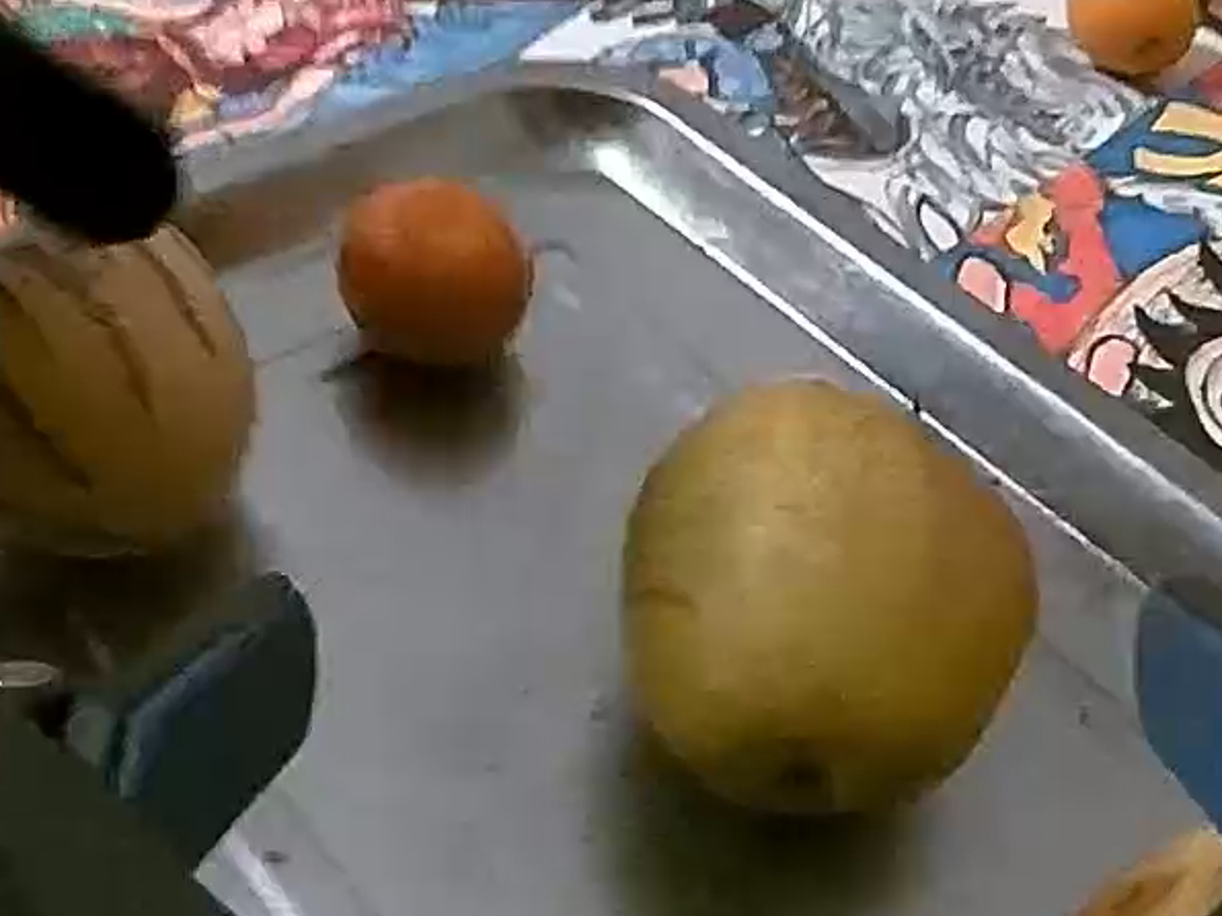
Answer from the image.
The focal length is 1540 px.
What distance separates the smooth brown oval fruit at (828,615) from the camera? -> Approximately 17.9 cm.
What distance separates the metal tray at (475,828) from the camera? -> Approximately 20.0 cm.
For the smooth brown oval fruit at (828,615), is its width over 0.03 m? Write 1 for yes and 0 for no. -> 1
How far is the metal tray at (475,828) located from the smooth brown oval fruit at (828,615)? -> Around 6.3 cm, point to point.
